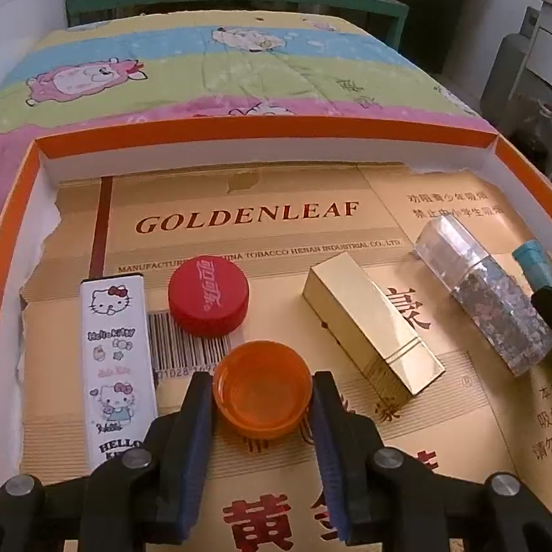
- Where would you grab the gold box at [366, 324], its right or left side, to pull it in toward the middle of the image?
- Left
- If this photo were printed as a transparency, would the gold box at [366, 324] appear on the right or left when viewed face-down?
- Left
